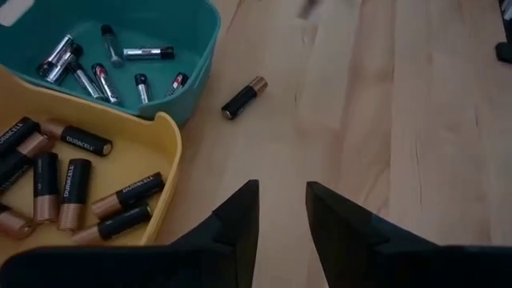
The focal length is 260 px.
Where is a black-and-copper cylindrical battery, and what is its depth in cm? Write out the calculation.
Pixel: (75, 191)
Endpoints: (68, 230), (81, 158)
Span in the image = √((81 - 68)² + (230 - 158)²) = 73 px
True span ≈ 4.8 cm
Depth = focal length × true span / span in the image = 260 × 4.8 / 73 = 17.1 cm
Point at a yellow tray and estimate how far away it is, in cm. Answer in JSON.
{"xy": [146, 151], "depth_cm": 20.0}
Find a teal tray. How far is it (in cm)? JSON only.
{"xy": [152, 23], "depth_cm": 23.3}
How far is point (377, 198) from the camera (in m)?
0.216
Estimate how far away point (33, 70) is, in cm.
20.9
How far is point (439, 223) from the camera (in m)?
0.215
